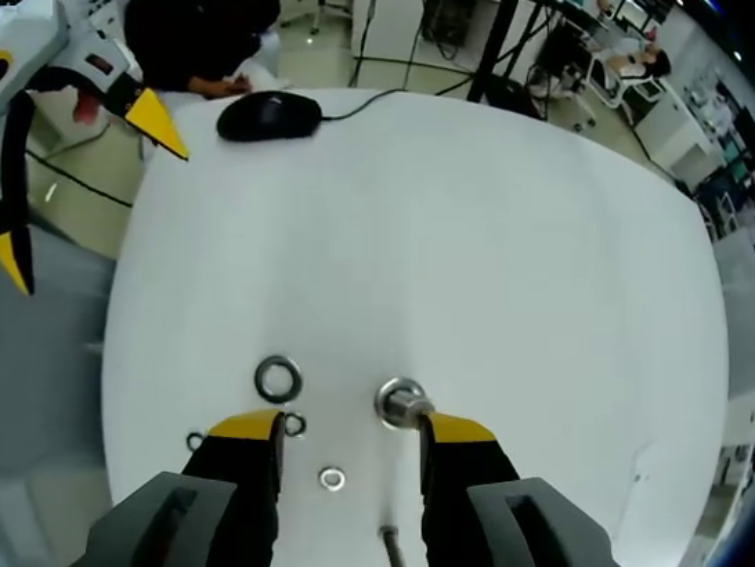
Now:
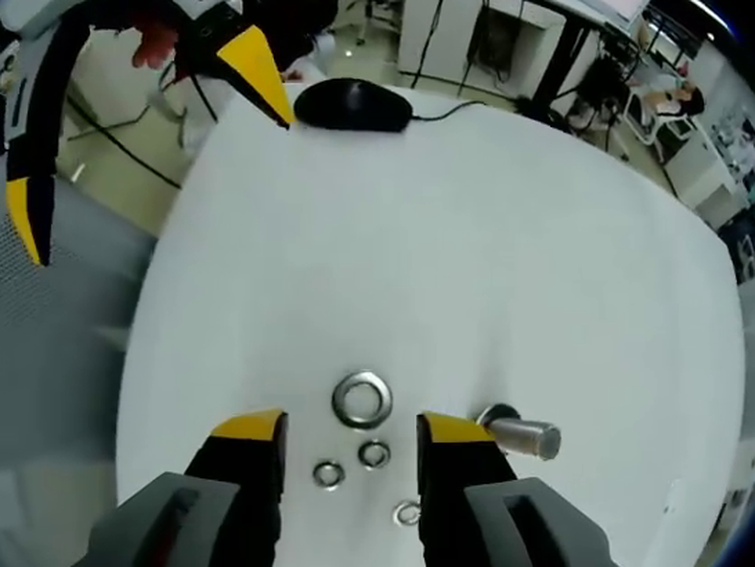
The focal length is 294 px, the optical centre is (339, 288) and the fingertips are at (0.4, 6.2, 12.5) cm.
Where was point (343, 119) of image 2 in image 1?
[259, 131]
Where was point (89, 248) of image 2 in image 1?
[63, 277]
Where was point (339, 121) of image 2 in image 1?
[255, 133]
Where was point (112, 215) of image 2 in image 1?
[77, 247]
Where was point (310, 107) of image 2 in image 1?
[230, 124]
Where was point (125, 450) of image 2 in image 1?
[113, 452]
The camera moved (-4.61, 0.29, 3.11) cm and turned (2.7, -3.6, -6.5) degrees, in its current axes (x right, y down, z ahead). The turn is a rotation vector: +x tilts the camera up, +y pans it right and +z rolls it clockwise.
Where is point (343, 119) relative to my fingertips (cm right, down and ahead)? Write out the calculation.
In image 1: (259, 131)
Lens distortion: too large to triangulate
Depth ~ 22.8 cm
Right of the camera ~ 0.3 cm
Down from the camera ~ -14.9 cm
From the fingertips = (right, down, depth) - fingertips = (0.3, -14.9, 22.8) - (0.4, 6.2, 12.5) = (-0.1, -21.1, 10.3) cm
Between the fingers? no
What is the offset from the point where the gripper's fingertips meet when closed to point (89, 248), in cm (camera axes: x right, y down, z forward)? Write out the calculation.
In image 1: (63, 277)
Lens distortion: too large to triangulate
Depth ~ 16.5 cm
Right of the camera ~ -19.6 cm
Down from the camera ~ -3.1 cm
From the fingertips = (right, down, depth) - fingertips = (-19.6, -3.1, 16.5) - (0.4, 6.2, 12.5) = (-20.0, -9.3, 4.0) cm
Between the fingers? no
